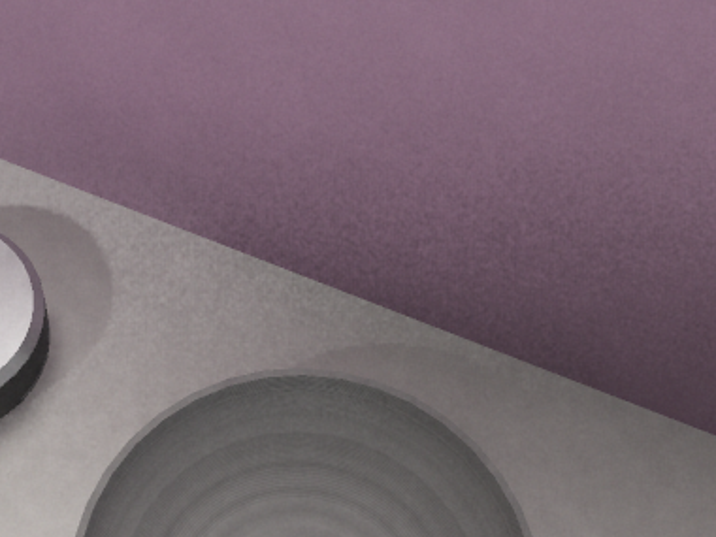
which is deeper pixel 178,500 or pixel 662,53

It's pixel 178,500.

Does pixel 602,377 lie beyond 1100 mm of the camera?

no

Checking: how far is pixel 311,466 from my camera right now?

Maybe 533 mm.

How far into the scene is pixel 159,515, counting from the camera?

Depth: 511 mm.

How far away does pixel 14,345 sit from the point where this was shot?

It's about 517 mm away.

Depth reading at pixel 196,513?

I'd say 520 mm.

